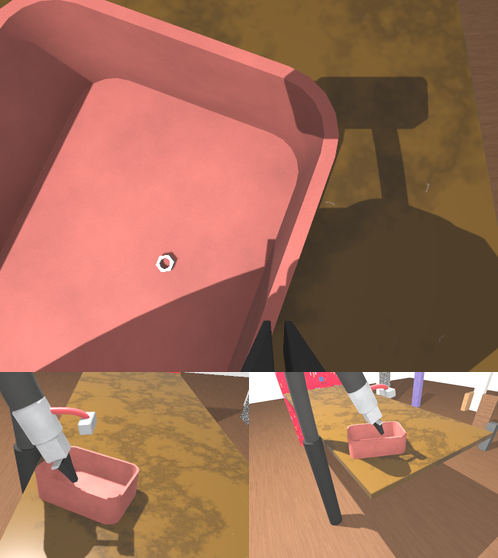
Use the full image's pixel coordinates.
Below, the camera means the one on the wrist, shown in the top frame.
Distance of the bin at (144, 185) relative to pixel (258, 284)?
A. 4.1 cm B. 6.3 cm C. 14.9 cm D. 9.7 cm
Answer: D. 9.7 cm
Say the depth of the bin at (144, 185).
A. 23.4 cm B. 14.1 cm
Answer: A. 23.4 cm
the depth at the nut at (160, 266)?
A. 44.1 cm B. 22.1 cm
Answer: B. 22.1 cm
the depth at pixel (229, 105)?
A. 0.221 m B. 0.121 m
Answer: A. 0.221 m
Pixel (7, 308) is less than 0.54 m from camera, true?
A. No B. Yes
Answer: B. Yes
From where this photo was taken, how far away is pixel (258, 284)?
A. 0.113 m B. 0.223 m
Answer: B. 0.223 m
